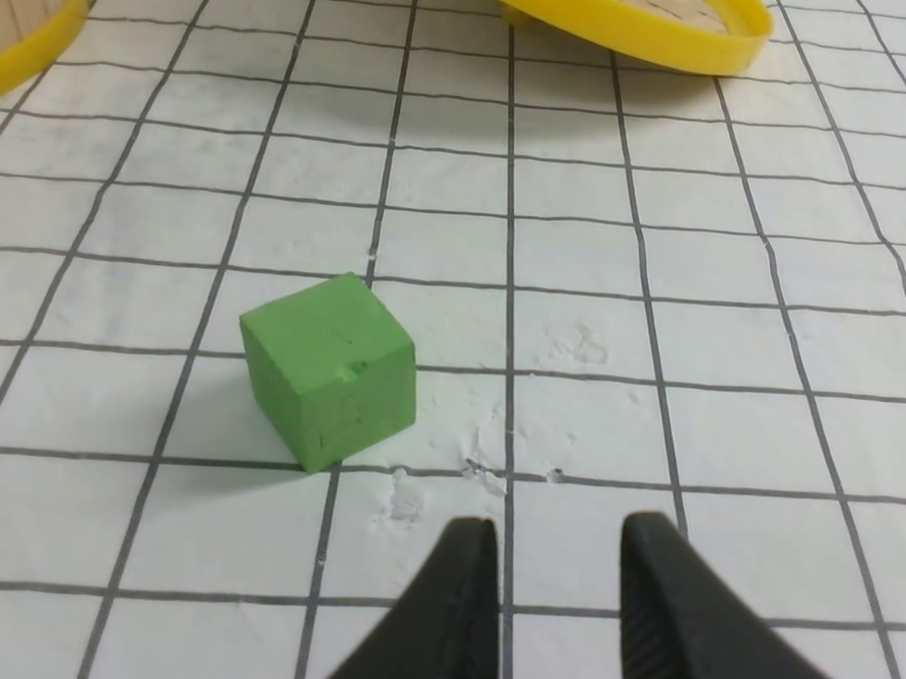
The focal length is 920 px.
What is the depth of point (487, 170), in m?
0.362
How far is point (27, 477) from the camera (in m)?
0.242
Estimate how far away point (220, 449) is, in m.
0.255
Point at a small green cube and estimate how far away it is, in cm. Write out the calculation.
Pixel: (326, 342)
Endpoints: (296, 293), (371, 444)
Apparent size = sqrt((371 - 296)^2 + (444 - 293)^2) = 169 px
Physical size ≈ 4.6 cm
Depth = focal length * physical size / apparent size = 920 * 4.6 / 169 = 25.0 cm
